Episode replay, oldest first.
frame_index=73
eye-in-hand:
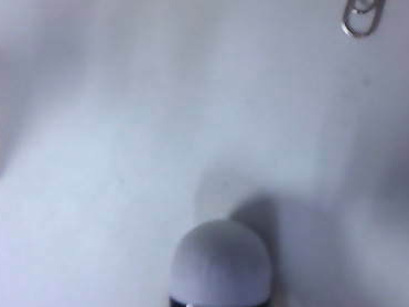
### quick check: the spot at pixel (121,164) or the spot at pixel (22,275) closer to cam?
the spot at pixel (121,164)

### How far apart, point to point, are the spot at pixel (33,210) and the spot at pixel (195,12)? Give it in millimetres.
approx. 96 mm

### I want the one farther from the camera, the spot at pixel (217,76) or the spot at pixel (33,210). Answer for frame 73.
the spot at pixel (33,210)

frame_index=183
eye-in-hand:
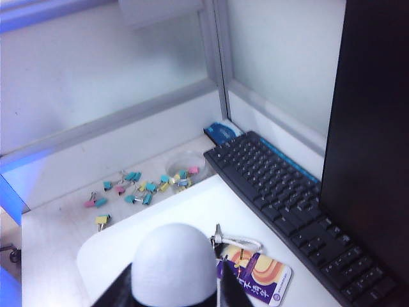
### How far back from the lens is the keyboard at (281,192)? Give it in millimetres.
approx. 571 mm

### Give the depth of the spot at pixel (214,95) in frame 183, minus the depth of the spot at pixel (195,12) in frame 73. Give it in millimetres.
672 mm

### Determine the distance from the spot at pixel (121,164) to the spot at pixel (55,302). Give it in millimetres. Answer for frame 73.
approx. 66 mm

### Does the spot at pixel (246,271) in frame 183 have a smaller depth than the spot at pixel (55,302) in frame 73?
no

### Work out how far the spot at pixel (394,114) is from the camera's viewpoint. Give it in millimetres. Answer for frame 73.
approx. 122 mm

